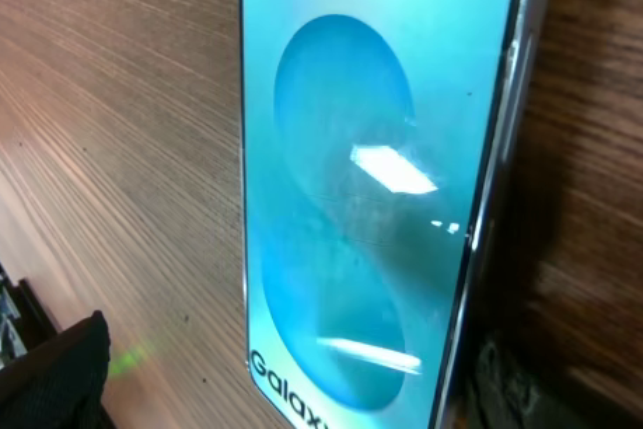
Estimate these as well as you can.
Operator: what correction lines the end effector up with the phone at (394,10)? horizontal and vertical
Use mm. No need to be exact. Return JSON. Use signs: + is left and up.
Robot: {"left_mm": -18, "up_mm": 65}
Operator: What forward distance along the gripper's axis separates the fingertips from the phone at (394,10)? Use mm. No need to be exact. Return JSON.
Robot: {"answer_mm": 10}
